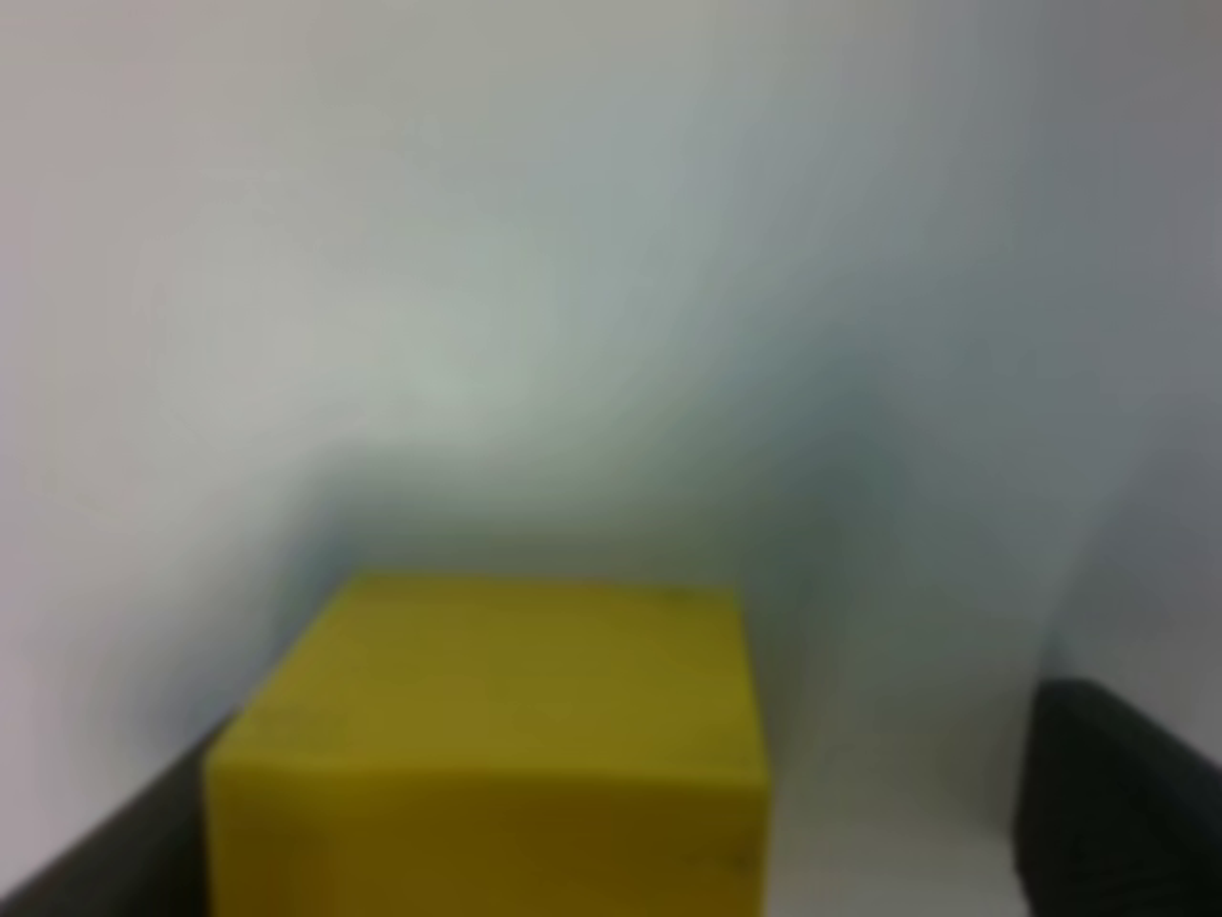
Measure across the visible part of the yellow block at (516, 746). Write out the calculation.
Real size ≈ 4.1 cm
Endpoints: (216, 746), (760, 746)
Apparent size = 760 - 216 = 544 px
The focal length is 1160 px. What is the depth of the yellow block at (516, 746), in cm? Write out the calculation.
Distance = focal length · real size / apparent size = 1160 · 4.1 / 544 = 8.7 cm
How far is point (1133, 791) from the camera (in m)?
0.096
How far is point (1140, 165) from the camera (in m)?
0.110
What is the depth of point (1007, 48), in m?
0.108
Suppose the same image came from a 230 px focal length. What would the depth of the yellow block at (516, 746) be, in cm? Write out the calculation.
Distance = focal length · real size / apparent size = 230 · 4.1 / 544 = 1.7 cm
